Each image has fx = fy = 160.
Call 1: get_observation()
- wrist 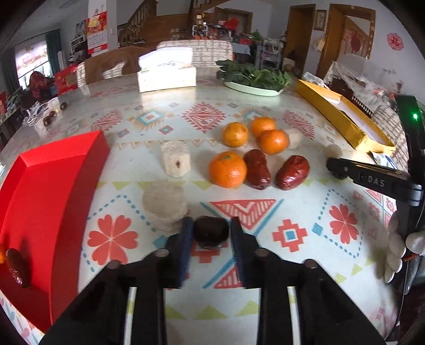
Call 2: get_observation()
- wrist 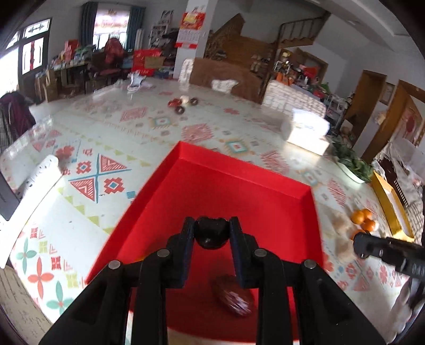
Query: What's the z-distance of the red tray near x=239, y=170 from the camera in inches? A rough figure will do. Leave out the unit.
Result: 10
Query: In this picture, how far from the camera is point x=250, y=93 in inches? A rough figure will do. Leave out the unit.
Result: 32
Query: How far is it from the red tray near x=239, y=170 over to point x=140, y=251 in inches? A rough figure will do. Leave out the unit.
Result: 7
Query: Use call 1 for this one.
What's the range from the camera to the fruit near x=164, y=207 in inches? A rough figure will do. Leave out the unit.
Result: 4
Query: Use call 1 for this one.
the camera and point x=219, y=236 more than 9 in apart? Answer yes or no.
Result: No.
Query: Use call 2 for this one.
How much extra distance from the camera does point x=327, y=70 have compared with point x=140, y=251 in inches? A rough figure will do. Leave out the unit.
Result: 110
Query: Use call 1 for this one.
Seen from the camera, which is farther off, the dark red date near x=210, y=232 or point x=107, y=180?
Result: point x=107, y=180
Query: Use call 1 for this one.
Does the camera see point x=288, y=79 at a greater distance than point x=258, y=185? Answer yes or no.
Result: Yes.
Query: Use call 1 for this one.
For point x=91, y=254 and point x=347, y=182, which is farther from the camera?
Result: point x=347, y=182
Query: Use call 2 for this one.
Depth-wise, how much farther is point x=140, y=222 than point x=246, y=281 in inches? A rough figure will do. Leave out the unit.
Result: 4
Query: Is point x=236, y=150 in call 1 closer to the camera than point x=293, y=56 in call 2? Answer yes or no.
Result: Yes.
